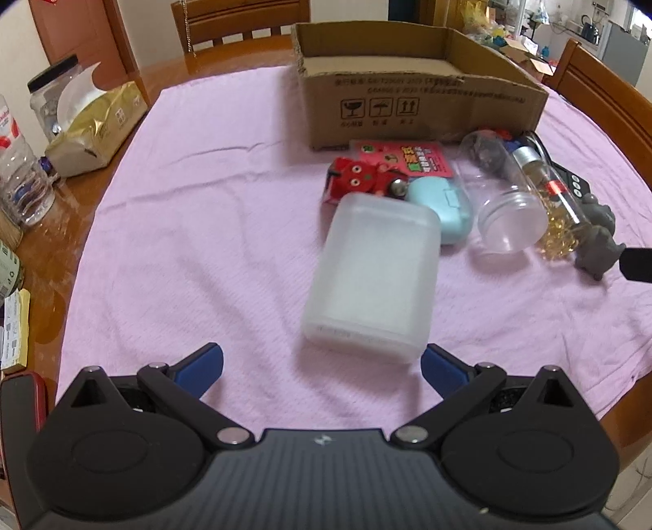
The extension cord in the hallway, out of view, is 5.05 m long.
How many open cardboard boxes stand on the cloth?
One

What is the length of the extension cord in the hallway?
5.05 m

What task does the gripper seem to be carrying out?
Picking up or sorting small items

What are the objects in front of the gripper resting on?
A pink cloth on a wooden table

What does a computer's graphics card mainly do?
It processes and renders the images shown on the screen.

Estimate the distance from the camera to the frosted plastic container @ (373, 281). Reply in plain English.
14.7 cm, roughly.

